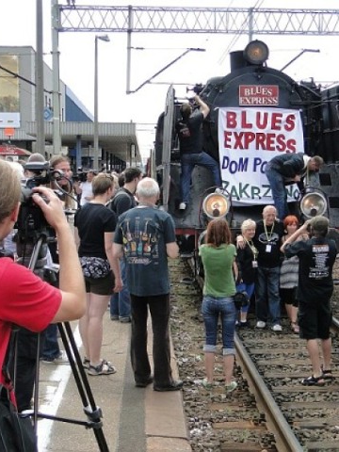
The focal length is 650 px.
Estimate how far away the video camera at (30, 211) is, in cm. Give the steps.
Endpoints: (45, 162), (32, 243)
Physical size ~ 36.6 cm
Size in pixels = sqrt((45 - 32)**2 + (243 - 162)**2) = 82 px
Distance from the camera = focal length * physical size / size in pixels = 650 * 36.6 / 82 = 290.1 cm
